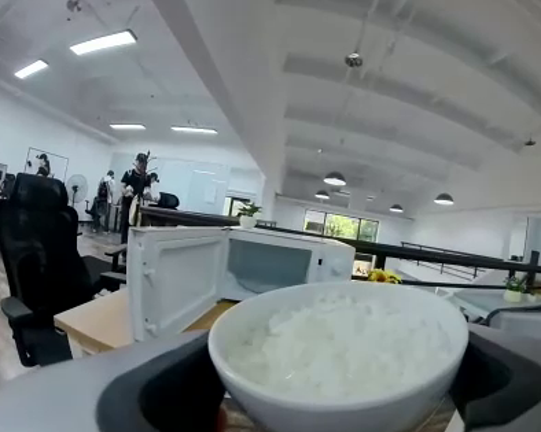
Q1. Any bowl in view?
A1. yes

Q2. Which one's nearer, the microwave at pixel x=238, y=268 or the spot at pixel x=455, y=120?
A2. microwave at pixel x=238, y=268

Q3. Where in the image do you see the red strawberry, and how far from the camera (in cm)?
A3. not in frame

